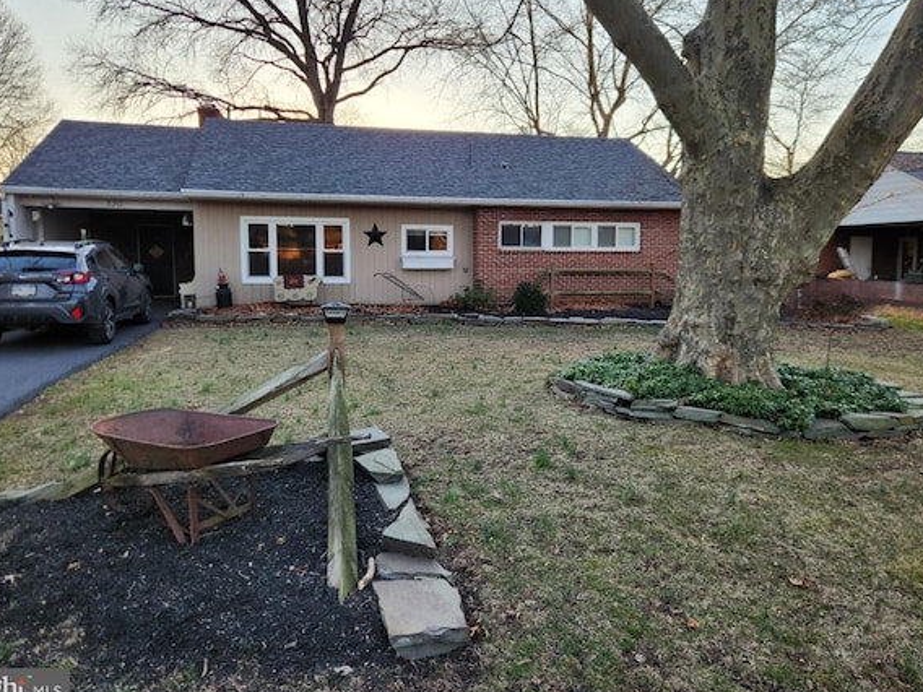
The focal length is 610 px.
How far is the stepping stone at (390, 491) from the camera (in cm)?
363.3
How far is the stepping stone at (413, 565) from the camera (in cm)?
283.4
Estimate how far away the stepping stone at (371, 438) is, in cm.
436.7
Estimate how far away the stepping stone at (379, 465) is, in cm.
397.2
